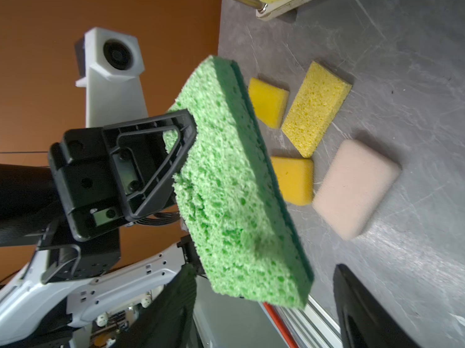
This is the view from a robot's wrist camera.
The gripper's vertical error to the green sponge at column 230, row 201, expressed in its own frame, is 0.022 m up.
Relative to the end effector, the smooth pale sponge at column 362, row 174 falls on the right.
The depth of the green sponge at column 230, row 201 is 0.104 m.
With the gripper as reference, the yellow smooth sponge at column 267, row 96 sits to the right.
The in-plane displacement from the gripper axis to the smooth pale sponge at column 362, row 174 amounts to 0.123 m right and 0.045 m down.
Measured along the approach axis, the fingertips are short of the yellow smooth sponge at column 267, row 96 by 0.352 m.
